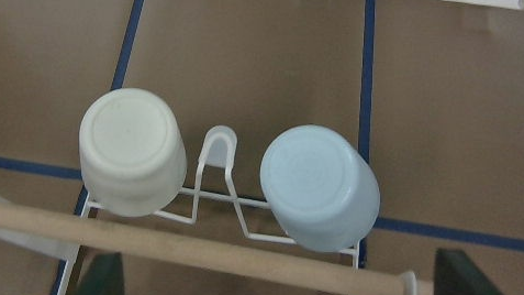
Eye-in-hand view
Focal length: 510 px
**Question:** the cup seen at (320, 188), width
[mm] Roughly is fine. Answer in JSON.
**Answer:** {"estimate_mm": 61}

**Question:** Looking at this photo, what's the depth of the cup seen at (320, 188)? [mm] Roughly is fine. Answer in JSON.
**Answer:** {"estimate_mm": 292}

